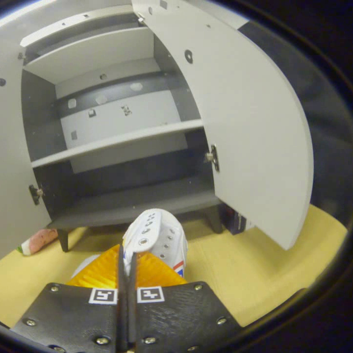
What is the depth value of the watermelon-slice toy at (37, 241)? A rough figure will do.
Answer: Around 33 cm.
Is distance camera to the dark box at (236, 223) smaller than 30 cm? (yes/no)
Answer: No.
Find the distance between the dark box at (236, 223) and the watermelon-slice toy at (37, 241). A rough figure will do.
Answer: Around 62 cm.
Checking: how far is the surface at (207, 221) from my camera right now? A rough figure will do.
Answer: Around 49 cm.
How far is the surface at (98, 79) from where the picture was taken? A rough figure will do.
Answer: Around 51 cm.
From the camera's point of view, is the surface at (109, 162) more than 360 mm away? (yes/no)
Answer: Yes.
